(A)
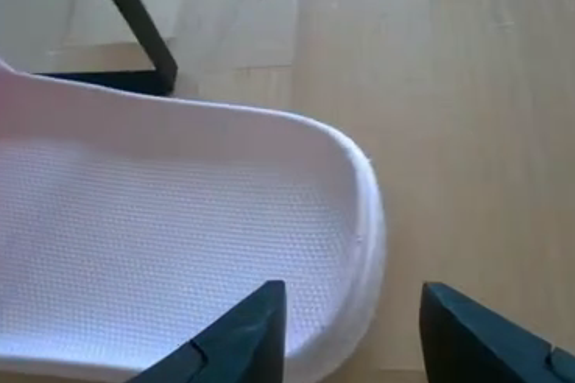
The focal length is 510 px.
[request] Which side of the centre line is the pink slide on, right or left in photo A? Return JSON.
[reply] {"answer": "left"}
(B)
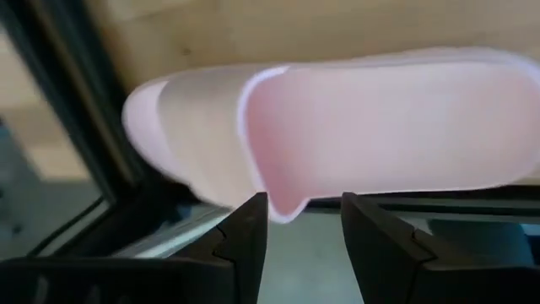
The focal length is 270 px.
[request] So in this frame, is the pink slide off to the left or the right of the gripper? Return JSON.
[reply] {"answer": "right"}
